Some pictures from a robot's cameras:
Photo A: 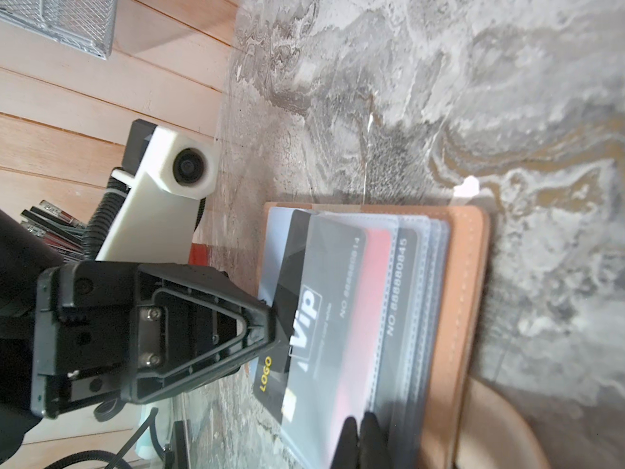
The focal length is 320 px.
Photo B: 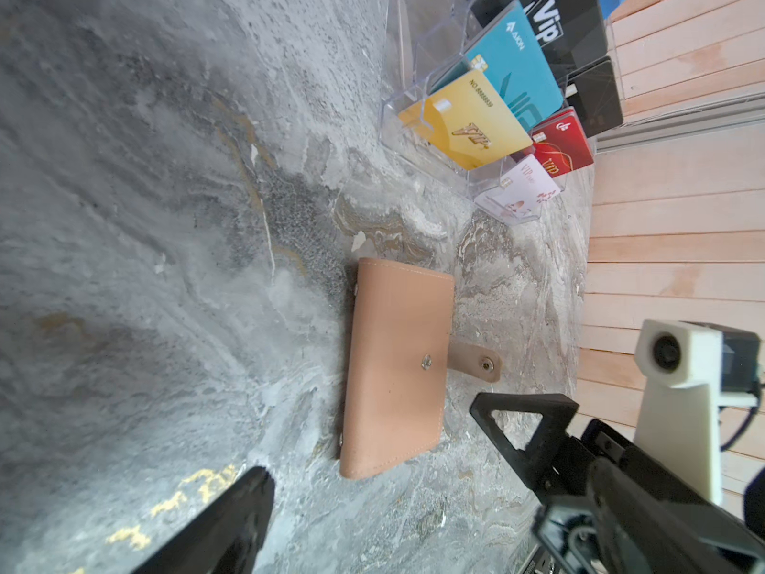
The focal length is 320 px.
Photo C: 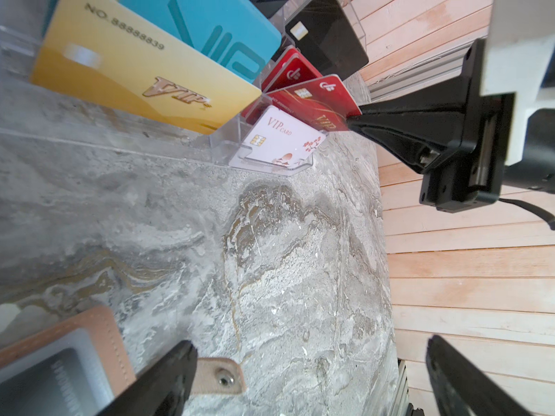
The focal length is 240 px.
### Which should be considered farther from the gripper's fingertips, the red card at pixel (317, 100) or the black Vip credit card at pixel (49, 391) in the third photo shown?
red card

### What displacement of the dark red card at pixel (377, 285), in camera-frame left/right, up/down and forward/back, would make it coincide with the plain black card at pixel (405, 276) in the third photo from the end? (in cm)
right by 0.8, up by 0.3, back by 0.8

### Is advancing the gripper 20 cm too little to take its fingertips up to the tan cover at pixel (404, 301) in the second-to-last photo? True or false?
False

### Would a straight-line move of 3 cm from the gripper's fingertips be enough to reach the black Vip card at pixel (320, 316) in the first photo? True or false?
False

